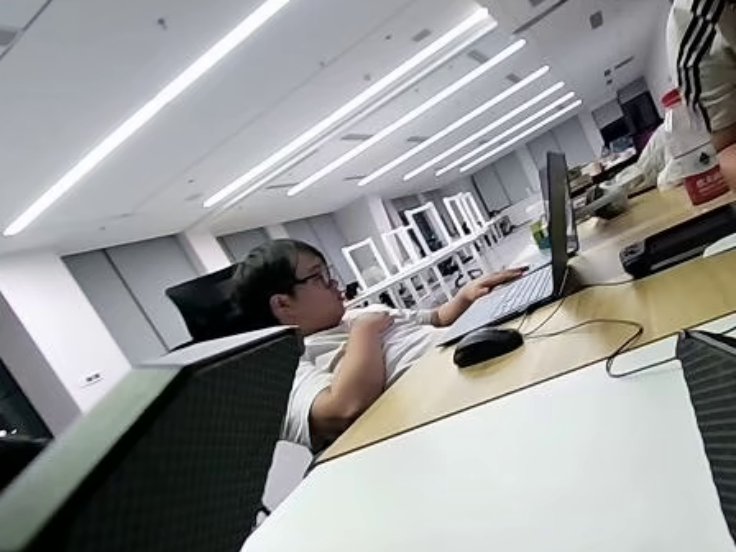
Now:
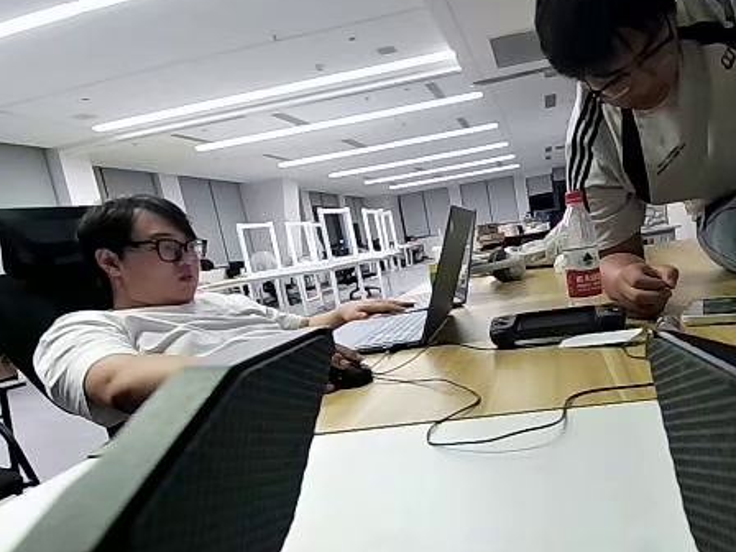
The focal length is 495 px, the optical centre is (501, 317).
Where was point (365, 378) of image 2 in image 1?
[516, 341]
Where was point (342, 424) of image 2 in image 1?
[517, 383]
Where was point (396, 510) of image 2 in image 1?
[611, 439]
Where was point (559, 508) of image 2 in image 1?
out of view
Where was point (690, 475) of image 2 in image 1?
on the gripper
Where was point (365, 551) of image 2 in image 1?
[600, 478]
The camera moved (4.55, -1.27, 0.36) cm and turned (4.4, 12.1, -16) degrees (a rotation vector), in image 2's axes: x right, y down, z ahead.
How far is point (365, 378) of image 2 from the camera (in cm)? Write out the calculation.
Match in image 1: (516, 341)
Lens distortion: small
With the camera's turn undone = (516, 341) rotated by (-4.4, -12.1, 16) degrees = (399, 368)
Parallax in x = 399 - 365 = 34 px
Pixels from centre = 399 - 501 = -102 px
Depth = (focal length * move right - pixels from centre * move ahead) / parallax = (495 * 4.55 - (-102) * 0.36) / 34 = (2252.25 - (-36.72)) / 34 = 2288.97 / 34 = 67.3 cm
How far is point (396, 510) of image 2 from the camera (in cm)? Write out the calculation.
Match in image 1: (611, 439)
Lens distortion: small
With the camera's turn undone = (611, 439) rotated by (-4.4, -12.1, 16) degrees = (464, 489)
Parallax in x = 464 - 396 = 68 px
Pixels from centre = 464 - 501 = -37 px
Depth = (focal length * move right - pixels from centre * move ahead) / parallax = (495 * 4.55 - (-37) * 0.36) / 68 = (2252.25 - (-13.32)) / 68 = 2265.57 / 68 = 33.3 cm
